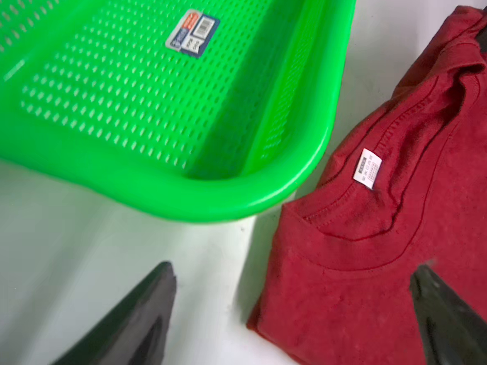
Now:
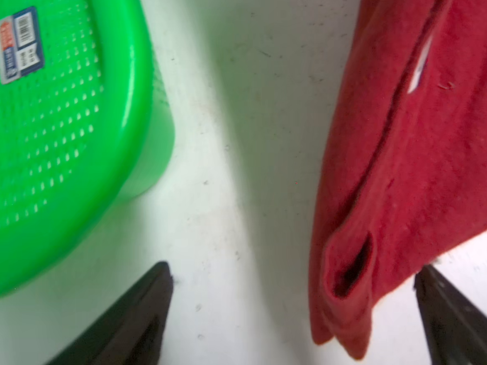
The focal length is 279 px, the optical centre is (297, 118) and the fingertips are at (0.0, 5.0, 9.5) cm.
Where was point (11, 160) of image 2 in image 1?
[127, 93]
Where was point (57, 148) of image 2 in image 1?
[163, 113]
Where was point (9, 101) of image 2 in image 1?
[160, 59]
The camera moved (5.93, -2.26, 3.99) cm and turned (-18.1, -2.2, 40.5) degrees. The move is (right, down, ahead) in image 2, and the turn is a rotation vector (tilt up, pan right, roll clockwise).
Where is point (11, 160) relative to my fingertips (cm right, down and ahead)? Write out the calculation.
In image 1: (127, 93)
Lens distortion: small
Corrected for the turn = (127, 93) rotated by (18.1, 2.2, -40.5) degrees = (134, 124)
Shift in x = 134 − 11 = 123 px
Pixels from centre = 134 − 297 = -163 px
Depth = (focal length × move right − pixels from centre × move ahead) / shift = (279 × 5.93 − (-163) × 3.99) / 123 = (1654.47 − (-650.37)) / 123 = 2304.84 / 123 = 18.7 cm
Right of the camera = (x − centre x) × depth / focal length = (11 − 297) × 18.7 / 279 = -19.2 cm
Down from the camera = (y − centre y) × depth / focal length = (160 − 118) × 18.7 / 279 = 2.8 cm
From the fingertips = (right, down, depth) − fingertips = (-19.2, 2.8, 18.7) − (0.0, 5.0, 9.5) = (-19.2, -2.2, 9.2) cm
Between the fingers? no
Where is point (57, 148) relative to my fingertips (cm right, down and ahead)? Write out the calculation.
In image 1: (163, 113)
Lens distortion: small
Corrected for the turn = (163, 113) rotated by (18.1, 2.2, -40.5) degrees = (174, 116)
Shift in x = 174 − 57 = 117 px
Pixels from centre = 174 − 297 = -123 px
Depth = (focal length × move right − pixels from centre × move ahead) / shift = (279 × 5.93 − (-123) × 3.99) / 117 = (1654.47 − (-490.77)) / 117 = 2145.24 / 117 = 18.3 cm
Right of the camera = (x − centre x) × depth / focal length = (57 − 297) × 18.3 / 279 = -15.7 cm
Down from the camera = (y − centre y) × depth / focal length = (148 − 118) × 18.3 / 279 = 2.0 cm
From the fingertips = (right, down, depth) − fingertips = (-15.7, 2.0, 18.3) − (0.0, 5.0, 9.5) = (-15.7, -3.0, 8.8) cm
Between the fingers? no
